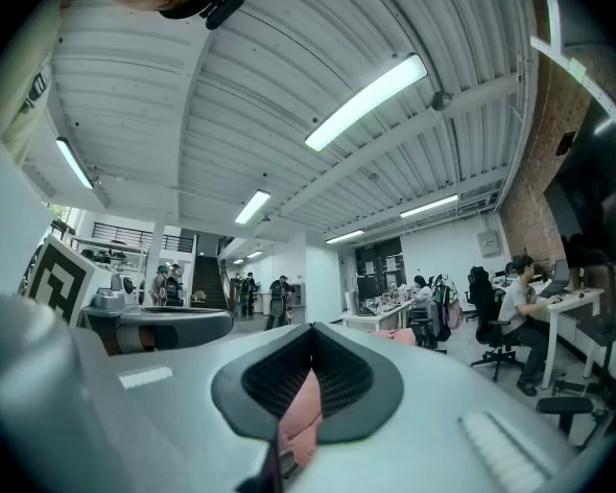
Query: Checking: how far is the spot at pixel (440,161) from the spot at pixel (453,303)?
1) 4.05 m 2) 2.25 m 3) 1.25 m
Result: 2
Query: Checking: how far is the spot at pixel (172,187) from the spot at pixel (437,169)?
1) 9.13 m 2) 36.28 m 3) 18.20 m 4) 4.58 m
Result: 4
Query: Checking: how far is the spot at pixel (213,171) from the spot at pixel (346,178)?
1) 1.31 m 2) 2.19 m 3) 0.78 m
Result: 2
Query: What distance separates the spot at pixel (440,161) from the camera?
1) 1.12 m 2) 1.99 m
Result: 2
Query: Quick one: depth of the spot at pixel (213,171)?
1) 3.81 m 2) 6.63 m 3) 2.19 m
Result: 3
